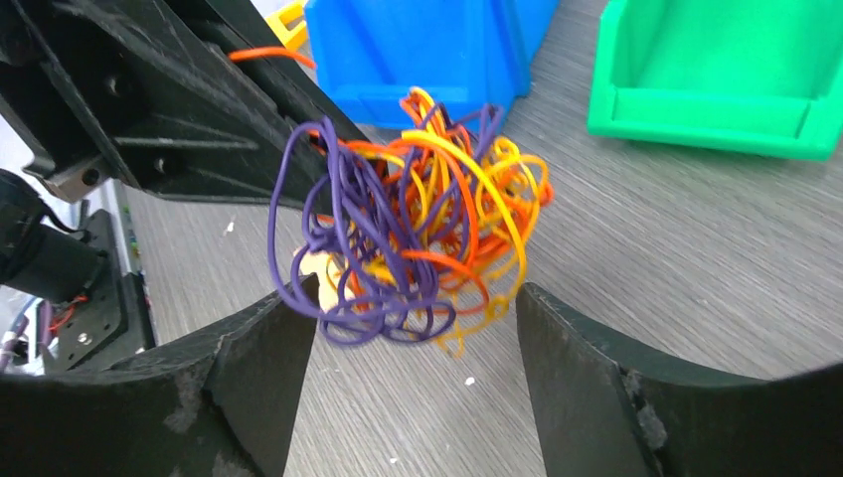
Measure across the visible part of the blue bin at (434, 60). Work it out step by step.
True size ≈ 16.5 cm
Edges: (317, 64), (529, 64)
Apparent size = 529 − 317 = 212 px
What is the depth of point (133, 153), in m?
0.139
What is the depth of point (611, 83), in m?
0.255
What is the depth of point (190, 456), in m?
0.070
